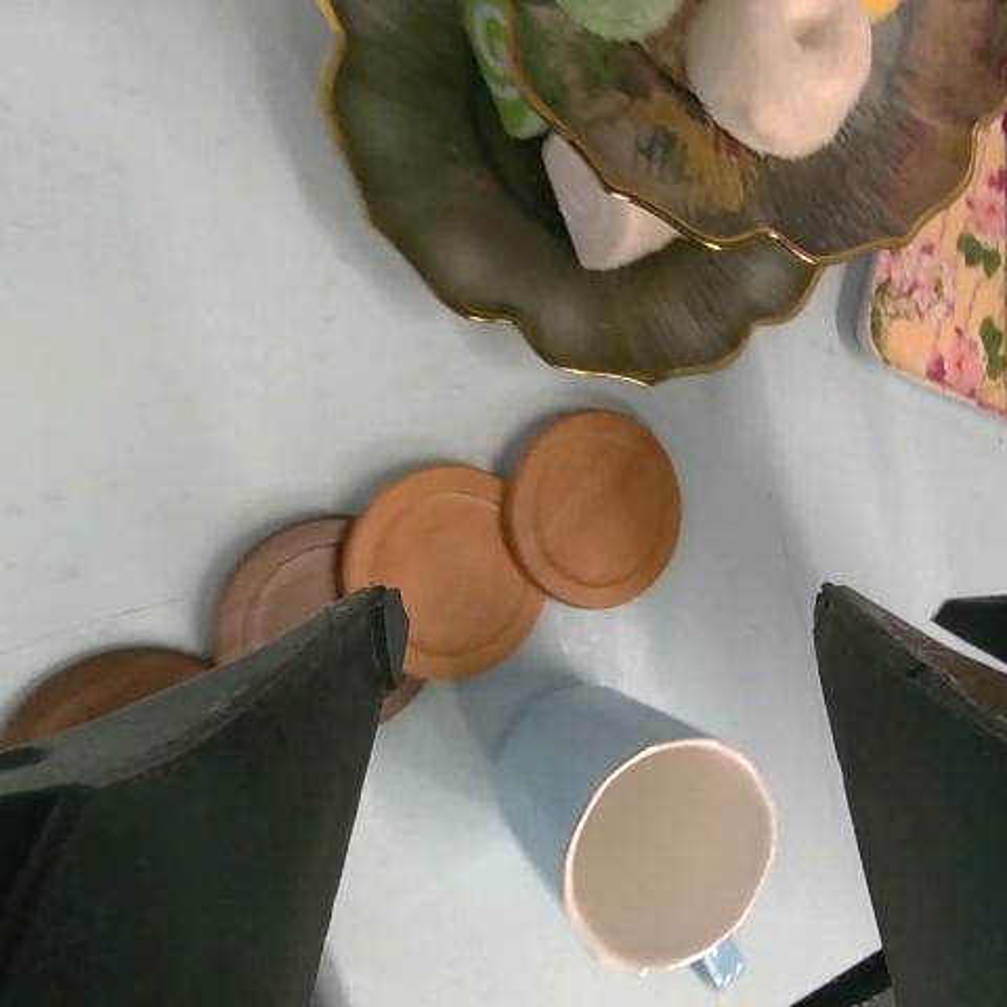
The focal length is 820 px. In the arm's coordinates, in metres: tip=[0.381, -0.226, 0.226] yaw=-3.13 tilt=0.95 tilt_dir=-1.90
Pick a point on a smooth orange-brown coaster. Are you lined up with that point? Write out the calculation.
Smooth orange-brown coaster: at (592, 498)
Going straight down, the gripper lands at: (396, 551)
Offset right in the image ≈ 0.091 m
Offset up in the image ≈ 0.021 m
Image right, in the arm's axes = (cos(yaw), sin(yaw)) = (cos(-3.13), sin(-3.13)) = (-1.000, -0.012)
Image up, in the arm's axes = (-sin(yaw), cos(yaw)) = (0.012, -1.000)
Move = offset right · image right + offset up · image up = 0.091 · (-1.000, -0.012) + 0.021 · (0.012, -1.000) = (-0.091, -0.022) m
New position = tip + move = (0.381, -0.226) + (-0.091, -0.022) = (0.290, -0.248) m
Length of the move = √((-0.091)² + (-0.022)²) = 0.094 m
Lined up (within 0.02 m)? 0.094 ≥ 0.02, so no
